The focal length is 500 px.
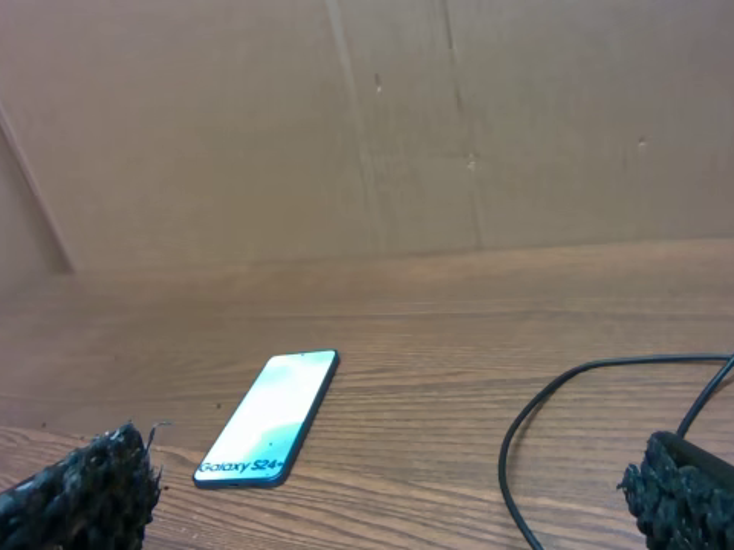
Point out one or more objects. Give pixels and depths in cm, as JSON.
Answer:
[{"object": "cardboard wall", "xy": [409, 124], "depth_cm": 61.5}]

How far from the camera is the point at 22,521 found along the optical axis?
0.065m

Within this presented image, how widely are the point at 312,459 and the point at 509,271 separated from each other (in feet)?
1.047

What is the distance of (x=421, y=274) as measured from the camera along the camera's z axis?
2.039 ft

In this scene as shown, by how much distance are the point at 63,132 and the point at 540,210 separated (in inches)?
31.17

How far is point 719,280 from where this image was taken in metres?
0.442

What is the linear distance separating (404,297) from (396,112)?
9.13 inches

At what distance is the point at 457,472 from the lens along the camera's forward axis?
1.067ft

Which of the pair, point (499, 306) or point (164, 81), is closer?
point (499, 306)

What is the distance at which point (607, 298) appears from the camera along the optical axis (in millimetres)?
464

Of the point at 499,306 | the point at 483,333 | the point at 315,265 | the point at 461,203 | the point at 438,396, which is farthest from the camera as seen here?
the point at 315,265

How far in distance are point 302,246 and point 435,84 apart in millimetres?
316

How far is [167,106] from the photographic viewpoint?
0.757 metres

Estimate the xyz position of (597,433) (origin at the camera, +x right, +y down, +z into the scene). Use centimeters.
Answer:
(15.5, 10.7, 32.3)

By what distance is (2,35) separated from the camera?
83.2cm

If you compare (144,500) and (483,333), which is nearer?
(144,500)

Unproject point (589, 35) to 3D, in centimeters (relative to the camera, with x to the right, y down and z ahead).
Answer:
(23.0, -24.7, 49.2)

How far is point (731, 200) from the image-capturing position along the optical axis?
0.498 meters
